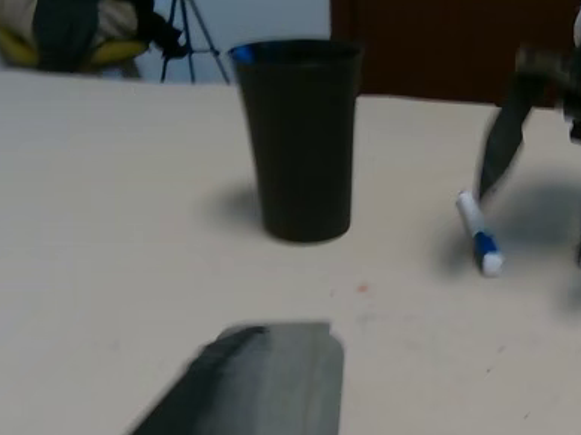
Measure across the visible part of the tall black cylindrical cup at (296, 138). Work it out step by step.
True span: about 12.9 cm
Endpoints: (296, 40), (296, 240)
Span in the image = 240 - 40 = 200 px
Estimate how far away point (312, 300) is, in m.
0.325
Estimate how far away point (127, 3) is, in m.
1.469
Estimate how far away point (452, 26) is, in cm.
198.0
